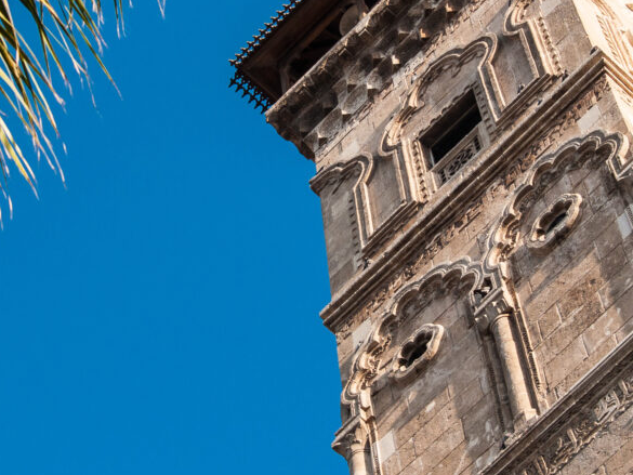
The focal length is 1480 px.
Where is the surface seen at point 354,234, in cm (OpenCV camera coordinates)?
(47, -4, 1844)

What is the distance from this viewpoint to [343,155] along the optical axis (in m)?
20.5

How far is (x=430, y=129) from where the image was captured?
19.0 m

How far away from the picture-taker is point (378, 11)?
2217cm

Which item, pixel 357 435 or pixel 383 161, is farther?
pixel 383 161

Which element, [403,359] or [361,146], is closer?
[403,359]

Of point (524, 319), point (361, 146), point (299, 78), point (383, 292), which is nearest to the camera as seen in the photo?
point (524, 319)

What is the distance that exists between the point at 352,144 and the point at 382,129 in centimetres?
63

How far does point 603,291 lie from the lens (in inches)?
527

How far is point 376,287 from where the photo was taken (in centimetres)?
1674

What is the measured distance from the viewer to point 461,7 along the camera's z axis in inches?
827

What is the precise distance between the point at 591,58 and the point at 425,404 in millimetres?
4496

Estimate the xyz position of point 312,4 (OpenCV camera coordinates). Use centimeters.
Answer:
(-7, -387, 2462)

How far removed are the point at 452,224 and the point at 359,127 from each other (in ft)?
15.4

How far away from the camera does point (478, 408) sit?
1362 centimetres

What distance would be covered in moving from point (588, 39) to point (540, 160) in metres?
2.32

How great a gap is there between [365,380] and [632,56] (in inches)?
217

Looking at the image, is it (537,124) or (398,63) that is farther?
(398,63)

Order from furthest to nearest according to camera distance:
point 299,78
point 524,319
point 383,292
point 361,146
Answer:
1. point 299,78
2. point 361,146
3. point 383,292
4. point 524,319

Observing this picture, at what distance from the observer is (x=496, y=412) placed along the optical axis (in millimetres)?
13319

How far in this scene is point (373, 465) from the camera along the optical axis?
14412 millimetres

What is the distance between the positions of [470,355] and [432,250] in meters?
2.24

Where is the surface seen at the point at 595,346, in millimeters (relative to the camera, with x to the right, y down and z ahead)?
(2430, 951, 12927)
